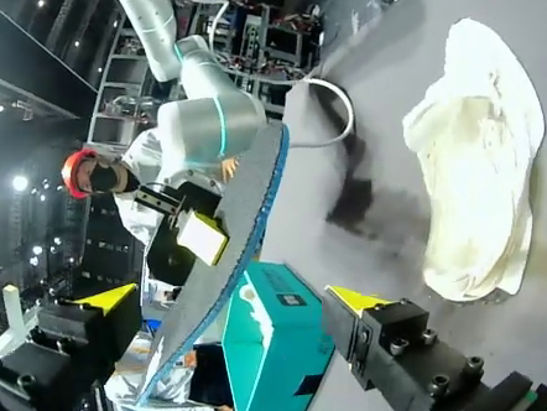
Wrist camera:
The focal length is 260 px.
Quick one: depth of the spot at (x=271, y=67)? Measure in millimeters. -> The spot at (x=271, y=67) sits about 2327mm away.
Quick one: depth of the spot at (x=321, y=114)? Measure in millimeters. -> The spot at (x=321, y=114) sits about 677mm away.
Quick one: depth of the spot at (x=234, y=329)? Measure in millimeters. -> The spot at (x=234, y=329) sits about 763mm away.
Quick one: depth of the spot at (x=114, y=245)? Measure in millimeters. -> The spot at (x=114, y=245) sits about 5534mm away.
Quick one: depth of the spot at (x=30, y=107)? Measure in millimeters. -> The spot at (x=30, y=107) sits about 2917mm away.
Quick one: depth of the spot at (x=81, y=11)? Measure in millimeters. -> The spot at (x=81, y=11) sits about 3156mm away.
